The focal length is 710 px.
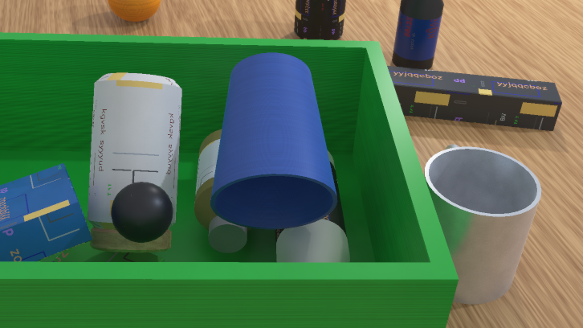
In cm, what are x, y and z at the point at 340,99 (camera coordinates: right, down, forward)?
(4.6, -6.0, 66.3)

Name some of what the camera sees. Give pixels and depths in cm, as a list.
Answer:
- mug (477, 234): 51.0 cm
- jar (132, 150): 48.3 cm
- box (20, 220): 43.8 cm

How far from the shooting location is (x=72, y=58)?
2.047ft

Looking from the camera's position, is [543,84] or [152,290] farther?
[543,84]

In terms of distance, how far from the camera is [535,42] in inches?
36.98

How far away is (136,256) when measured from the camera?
52.7 centimetres

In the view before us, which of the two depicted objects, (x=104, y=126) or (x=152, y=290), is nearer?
(x=152, y=290)

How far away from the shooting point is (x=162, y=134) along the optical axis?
493mm

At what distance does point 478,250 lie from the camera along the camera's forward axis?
51.9 cm

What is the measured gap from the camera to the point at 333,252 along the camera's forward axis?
0.518 metres

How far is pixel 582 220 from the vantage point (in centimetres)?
64.2

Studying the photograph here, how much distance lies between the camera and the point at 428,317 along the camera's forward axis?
421 mm

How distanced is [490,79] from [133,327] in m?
0.508

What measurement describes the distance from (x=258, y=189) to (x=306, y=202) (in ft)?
0.128

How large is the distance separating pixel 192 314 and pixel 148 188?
0.091 meters

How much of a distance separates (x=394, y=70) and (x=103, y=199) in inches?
15.76

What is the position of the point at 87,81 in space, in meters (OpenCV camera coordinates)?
(-0.183, -0.074, 0.638)
